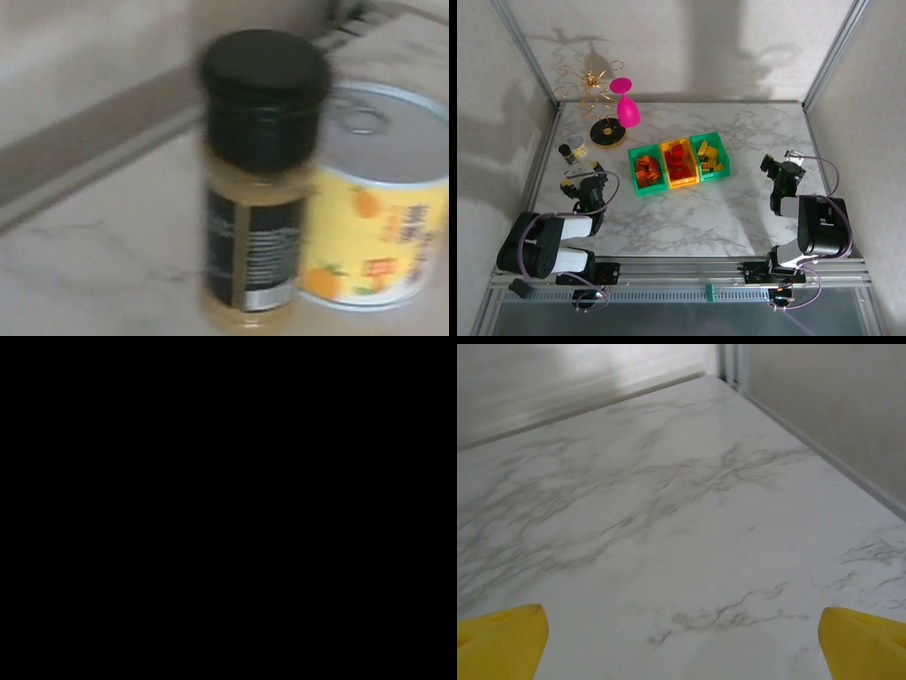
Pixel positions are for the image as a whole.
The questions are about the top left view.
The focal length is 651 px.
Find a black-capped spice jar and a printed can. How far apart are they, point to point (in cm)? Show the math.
Black-capped spice jar: at (262, 180), depth ≈ 19.2 cm
Printed can: at (388, 214), depth ≈ 22.8 cm
Offset across the image ≈ 4.2 cm
Depth offset = 22.8 - 19.2 = 3.6 cm
Distance = √(offset across the image² + depth offset²) = √(4.2² + 3.6²) = 5.5 cm
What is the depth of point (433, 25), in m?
0.490
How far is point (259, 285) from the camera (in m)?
0.225
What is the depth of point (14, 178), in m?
0.346
